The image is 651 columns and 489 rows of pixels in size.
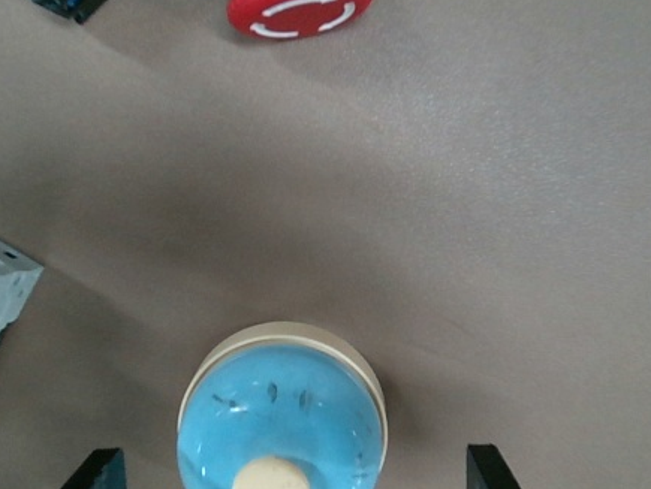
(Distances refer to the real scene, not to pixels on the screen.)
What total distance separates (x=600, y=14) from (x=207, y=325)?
15.0 cm

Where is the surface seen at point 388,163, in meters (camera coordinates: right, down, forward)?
(0.019, -0.024, 0.173)

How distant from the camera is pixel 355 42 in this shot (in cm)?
16.8

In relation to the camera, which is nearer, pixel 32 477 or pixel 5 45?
pixel 5 45

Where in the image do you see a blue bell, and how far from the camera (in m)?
(280, 434), 0.148 m

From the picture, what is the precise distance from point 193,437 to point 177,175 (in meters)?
0.076

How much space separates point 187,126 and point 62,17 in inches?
1.87

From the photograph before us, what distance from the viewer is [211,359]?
0.172m

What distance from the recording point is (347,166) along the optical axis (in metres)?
0.174

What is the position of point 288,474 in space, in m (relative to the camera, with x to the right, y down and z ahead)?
(-0.009, 0.058, 0.146)

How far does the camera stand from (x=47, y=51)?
0.170 meters

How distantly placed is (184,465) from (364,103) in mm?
114

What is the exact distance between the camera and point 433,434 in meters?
0.186

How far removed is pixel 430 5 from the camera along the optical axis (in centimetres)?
16.6

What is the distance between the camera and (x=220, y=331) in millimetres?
182

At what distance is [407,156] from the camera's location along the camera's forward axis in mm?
173
